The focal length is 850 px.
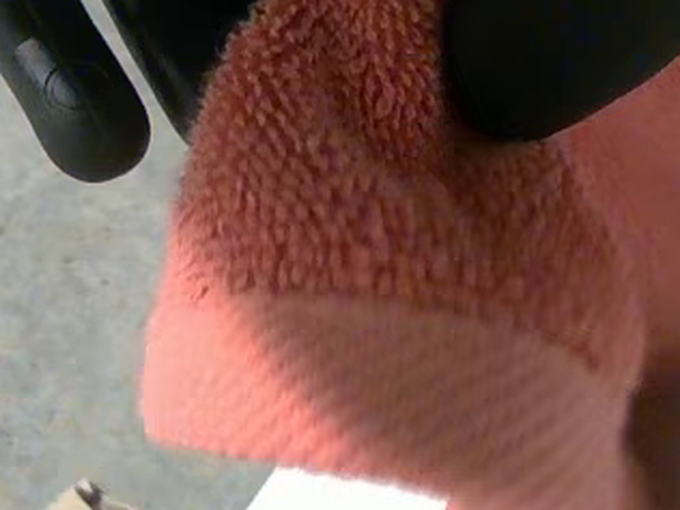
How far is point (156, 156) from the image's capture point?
0.618 meters

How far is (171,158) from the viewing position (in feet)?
2.038

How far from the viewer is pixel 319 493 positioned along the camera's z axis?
526 mm

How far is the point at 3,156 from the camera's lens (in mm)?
590

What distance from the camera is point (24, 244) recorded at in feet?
1.947

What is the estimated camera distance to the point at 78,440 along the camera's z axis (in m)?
0.603

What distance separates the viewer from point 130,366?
0.613 m
